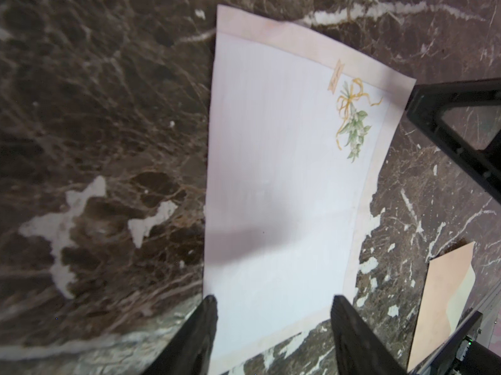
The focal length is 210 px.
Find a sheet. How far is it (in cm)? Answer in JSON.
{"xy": [307, 103], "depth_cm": 11.3}
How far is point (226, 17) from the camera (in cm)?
8.4
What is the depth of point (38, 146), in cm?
6.6
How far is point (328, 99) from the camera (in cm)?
12.0
